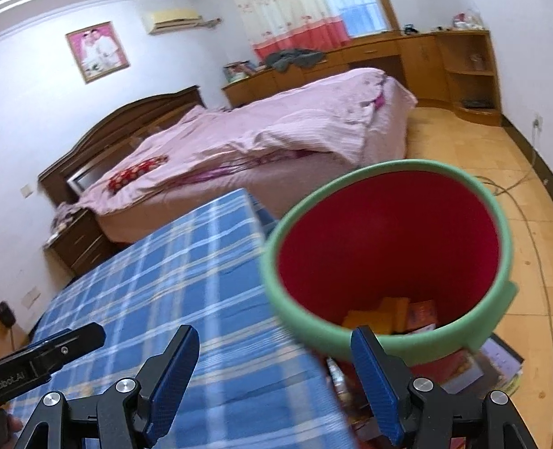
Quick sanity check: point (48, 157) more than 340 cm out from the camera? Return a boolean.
False
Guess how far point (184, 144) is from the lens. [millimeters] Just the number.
1957
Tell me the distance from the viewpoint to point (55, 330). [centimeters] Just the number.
37.9
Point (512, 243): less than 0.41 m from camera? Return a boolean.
True
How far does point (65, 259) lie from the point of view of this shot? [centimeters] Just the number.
151.0
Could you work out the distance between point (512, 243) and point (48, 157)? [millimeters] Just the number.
2589
